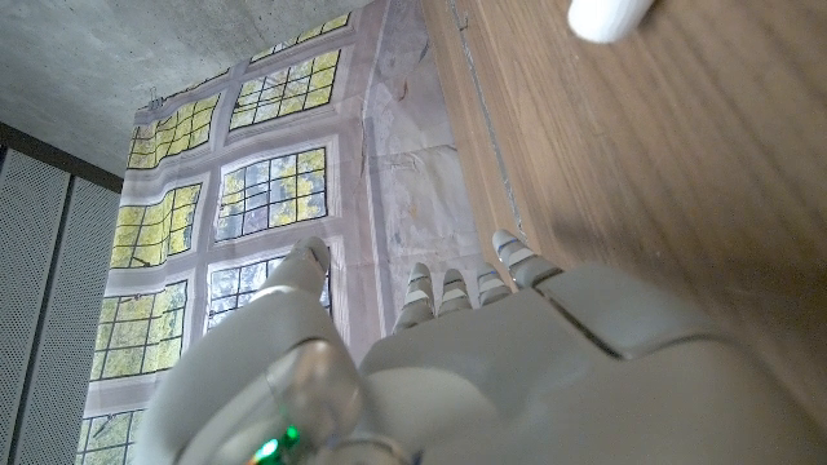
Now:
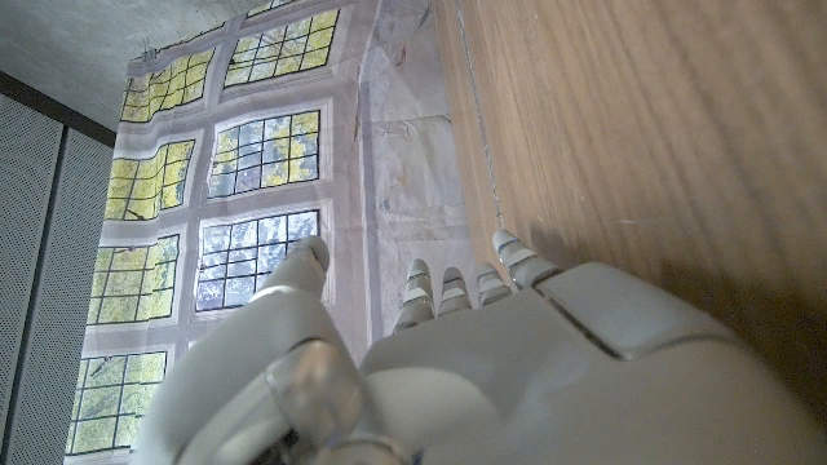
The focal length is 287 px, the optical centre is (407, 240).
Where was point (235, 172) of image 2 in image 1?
[243, 213]
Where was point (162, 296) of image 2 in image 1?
[169, 346]
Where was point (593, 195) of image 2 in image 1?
[675, 253]
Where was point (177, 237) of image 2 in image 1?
[185, 282]
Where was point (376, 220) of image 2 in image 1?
[388, 254]
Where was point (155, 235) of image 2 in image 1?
[162, 282]
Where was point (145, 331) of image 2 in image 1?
[151, 384]
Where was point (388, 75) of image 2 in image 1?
[391, 109]
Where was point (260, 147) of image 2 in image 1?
[267, 187]
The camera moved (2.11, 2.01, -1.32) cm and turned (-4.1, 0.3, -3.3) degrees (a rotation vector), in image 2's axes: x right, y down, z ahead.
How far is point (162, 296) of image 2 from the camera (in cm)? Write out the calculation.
In image 1: (169, 346)
Lens distortion: small, but non-square pixels can throw off triangulation
Estimated depth ≈ 62.9 cm
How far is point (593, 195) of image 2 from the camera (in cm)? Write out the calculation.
In image 1: (675, 253)
Lens distortion: small
Without the rotation = (675, 253) rotated by (4.1, -0.3, 3.3) degrees = (671, 248)
Parallax in x = 671 − 593 = 78 px
Pixels from centre = 671 − 407 = 264 px
Depth = (focal length × move right − pixels from centre × move ahead) ÷ parallax = (287 × 2.11 − 264 × (-1.32)) ÷ 78 = (605.57 − (-348.48)) ÷ 78 = 954.05 ÷ 78 = 12.2 cm
